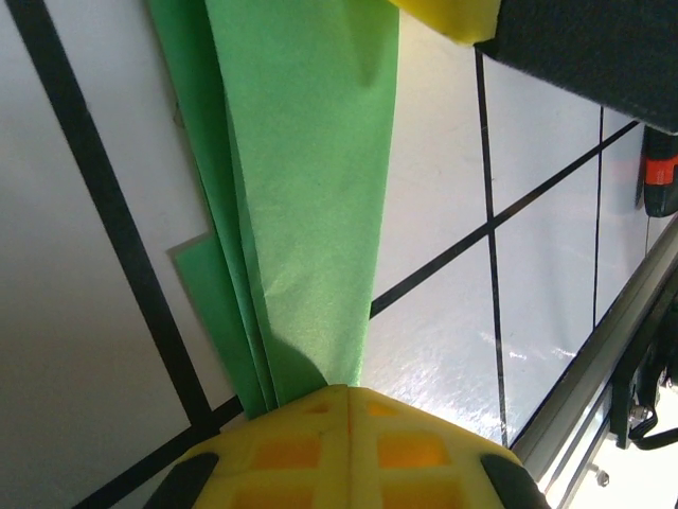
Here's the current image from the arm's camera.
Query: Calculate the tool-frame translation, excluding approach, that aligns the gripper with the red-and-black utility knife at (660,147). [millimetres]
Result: Right 176 mm and up 24 mm
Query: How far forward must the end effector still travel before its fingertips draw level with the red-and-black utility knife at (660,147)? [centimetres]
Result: 16.4 cm
